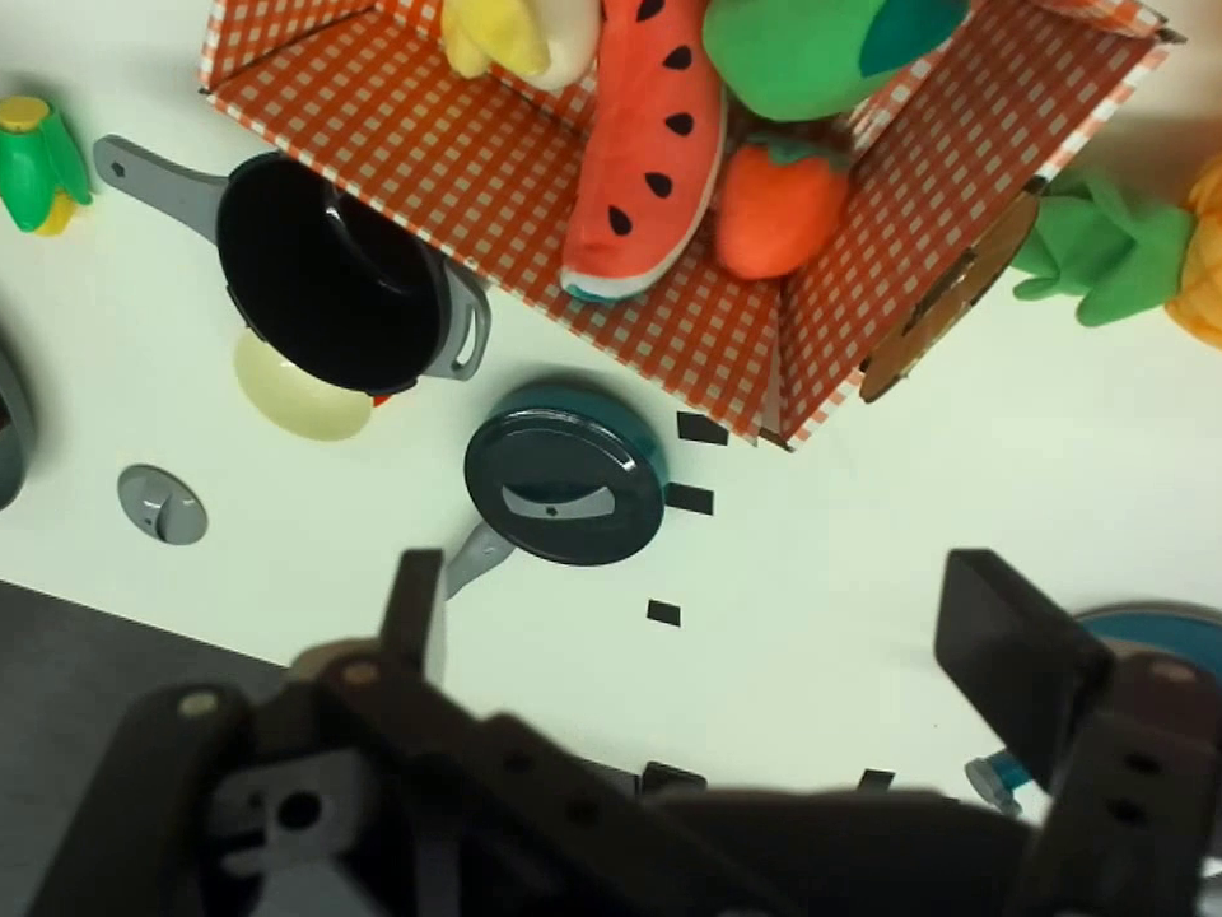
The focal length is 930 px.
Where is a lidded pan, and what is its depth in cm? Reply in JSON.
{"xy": [565, 475], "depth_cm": 50.2}
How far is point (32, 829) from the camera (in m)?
1.158
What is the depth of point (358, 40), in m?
0.397
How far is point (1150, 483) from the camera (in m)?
0.433
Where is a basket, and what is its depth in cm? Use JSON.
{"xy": [503, 192], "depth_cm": 38.5}
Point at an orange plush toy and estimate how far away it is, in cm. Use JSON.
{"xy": [780, 209], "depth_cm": 35.9}
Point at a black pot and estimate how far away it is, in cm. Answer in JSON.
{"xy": [331, 273], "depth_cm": 47.2}
